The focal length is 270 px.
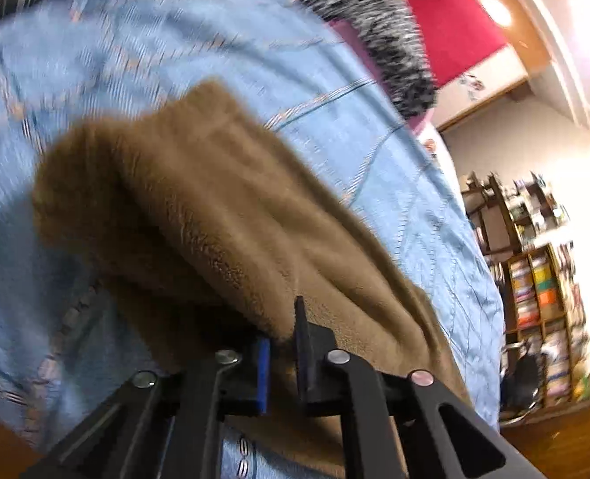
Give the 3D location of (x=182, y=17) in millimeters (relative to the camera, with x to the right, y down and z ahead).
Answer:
(-139, -281, 232)

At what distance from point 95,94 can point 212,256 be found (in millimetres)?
187

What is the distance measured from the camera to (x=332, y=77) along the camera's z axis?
1.575ft

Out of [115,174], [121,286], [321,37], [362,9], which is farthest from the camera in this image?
[362,9]

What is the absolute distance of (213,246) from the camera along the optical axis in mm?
97

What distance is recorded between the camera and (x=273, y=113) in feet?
0.995

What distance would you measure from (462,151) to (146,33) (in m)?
5.443

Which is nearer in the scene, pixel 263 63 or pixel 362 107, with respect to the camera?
pixel 263 63

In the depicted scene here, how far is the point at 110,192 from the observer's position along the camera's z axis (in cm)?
9.5

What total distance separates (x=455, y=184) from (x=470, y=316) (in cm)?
175.6

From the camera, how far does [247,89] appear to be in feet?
0.932

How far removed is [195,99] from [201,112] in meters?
0.012

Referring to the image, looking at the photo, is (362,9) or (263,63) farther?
(362,9)

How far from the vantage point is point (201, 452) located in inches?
1.66

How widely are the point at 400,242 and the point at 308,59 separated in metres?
0.385

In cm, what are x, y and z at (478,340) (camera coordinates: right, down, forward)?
(55.2, 30.1, 63.0)

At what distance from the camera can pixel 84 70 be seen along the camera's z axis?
14.1 cm

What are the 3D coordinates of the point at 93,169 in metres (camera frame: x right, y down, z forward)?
(-0.085, -0.029, 0.088)

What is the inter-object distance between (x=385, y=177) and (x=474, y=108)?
4013 millimetres

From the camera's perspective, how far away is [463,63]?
2321 mm

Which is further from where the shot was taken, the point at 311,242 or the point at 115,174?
the point at 311,242

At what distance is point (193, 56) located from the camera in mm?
238

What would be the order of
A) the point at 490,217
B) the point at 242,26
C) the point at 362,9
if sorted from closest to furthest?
the point at 242,26
the point at 362,9
the point at 490,217
